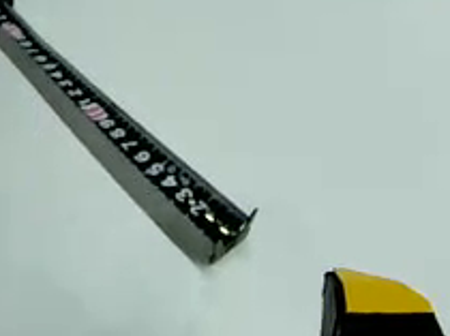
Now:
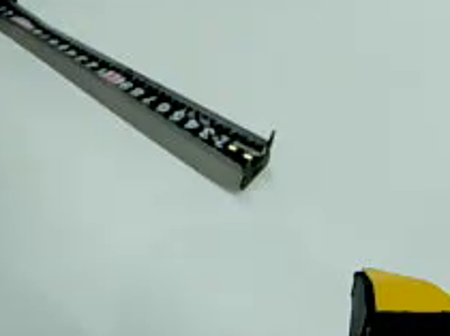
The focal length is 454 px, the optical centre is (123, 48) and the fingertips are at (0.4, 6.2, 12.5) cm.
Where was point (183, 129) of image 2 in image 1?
[158, 186]
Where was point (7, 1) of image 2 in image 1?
[2, 3]
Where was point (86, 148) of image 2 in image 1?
[54, 190]
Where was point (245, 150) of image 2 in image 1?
[221, 223]
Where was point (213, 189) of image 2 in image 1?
[181, 257]
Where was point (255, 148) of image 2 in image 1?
[233, 222]
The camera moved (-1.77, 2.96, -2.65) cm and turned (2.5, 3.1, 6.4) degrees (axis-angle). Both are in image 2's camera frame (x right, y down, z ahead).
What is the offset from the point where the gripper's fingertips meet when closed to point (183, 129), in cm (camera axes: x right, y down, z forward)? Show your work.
Same point in image 1: (158, 186)
Lens distortion: small
With the camera's turn undone = (158, 186) rotated by (-2.5, -3.1, -6.4) degrees = (150, 204)
Disparity in y = 204 − 129 = 75 px
Pixels from centre = 204 − 48 = 156 px
Depth = (focal length × move down − pixels from centre × move ahead) ÷ disparity = (454 × 2.96 − 156 × (-2.65)) ÷ 75 = (1343.84 − (-413.4)) ÷ 75 = 1757.24 ÷ 75 = 23.4 cm
Right of the camera = (x − centre x) × depth ÷ focal length = (183 − 123) × 23.4 ÷ 454 = 3.1 cm
Down from the camera = (y − centre y) × depth ÷ focal length = (129 − 48) × 23.4 ÷ 454 = 4.2 cm
Offset = (right, down, depth) − fingertips = (3.1, 4.2, 23.4) − (0.4, 6.2, 12.5) = (2.7, -2.0, 10.9) cm
Would closing now pinch that exact spot? no
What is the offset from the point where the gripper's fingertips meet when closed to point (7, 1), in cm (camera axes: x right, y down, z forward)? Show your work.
Same point in image 1: (2, 3)
Lens distortion: small
With the camera's turn undone = (2, 3) rotated by (-2.5, -3.1, -6.4) degrees = (-28, 38)
Disparity in y = 38 − 1 = 37 px
Pixels from centre = 38 − 48 = -10 px
Depth = (focal length × move down − pixels from centre × move ahead) ÷ disparity = (454 × 2.96 − (-10) × (-2.65)) ÷ 37 = (1343.84 − 26.5) ÷ 37 = 1317.34 ÷ 37 = 35.6 cm
Right of the camera ≈ -9.4 cm
Down from the camera ≈ -3.8 cm
Offset = (right, down, depth) − fingertips = (-9.4, -3.8, 35.6) − (0.4, 6.2, 12.5) = (-9.8, -10.0, 23.1) cm
Would closing now pinch that exact spot? no
